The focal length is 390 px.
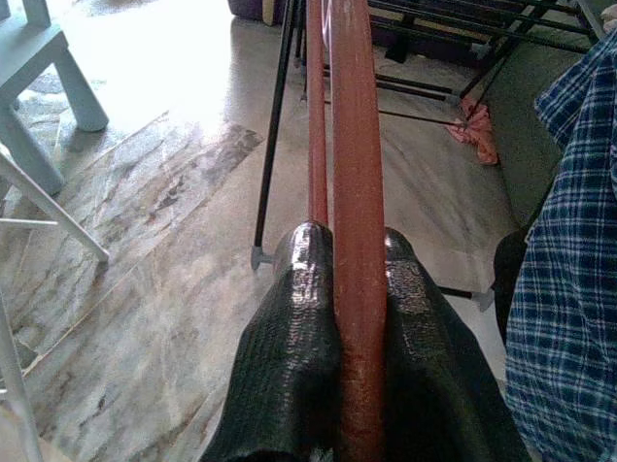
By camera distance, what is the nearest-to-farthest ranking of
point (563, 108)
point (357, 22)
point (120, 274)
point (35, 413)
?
point (357, 22)
point (563, 108)
point (35, 413)
point (120, 274)

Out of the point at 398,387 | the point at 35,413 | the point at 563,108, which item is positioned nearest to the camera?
the point at 398,387

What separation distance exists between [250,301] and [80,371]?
0.332 m

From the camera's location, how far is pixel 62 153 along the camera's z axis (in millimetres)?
980

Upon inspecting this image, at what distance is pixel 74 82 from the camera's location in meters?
0.934

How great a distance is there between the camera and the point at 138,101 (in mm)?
1118

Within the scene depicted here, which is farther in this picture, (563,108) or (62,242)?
(62,242)

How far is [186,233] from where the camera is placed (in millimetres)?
903

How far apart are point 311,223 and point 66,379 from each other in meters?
0.802

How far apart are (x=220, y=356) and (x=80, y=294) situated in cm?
31.4

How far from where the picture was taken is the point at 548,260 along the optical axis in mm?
357

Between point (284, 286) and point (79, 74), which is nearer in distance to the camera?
point (284, 286)

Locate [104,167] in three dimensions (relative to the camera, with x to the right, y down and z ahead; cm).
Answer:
(-50.8, -15.8, 97.5)

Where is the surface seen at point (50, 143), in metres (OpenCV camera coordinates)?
(-0.656, -0.223, 0.993)

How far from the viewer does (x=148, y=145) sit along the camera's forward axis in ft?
3.397

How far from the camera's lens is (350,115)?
72mm

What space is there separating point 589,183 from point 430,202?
754 mm

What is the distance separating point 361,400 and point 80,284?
0.888 meters

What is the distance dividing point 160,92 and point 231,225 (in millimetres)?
519

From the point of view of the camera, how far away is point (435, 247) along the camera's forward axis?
3.199ft

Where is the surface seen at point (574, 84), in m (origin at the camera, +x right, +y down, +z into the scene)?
(0.241, -0.132, 0.351)

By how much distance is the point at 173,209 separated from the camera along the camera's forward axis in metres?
0.935

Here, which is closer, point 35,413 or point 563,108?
point 563,108
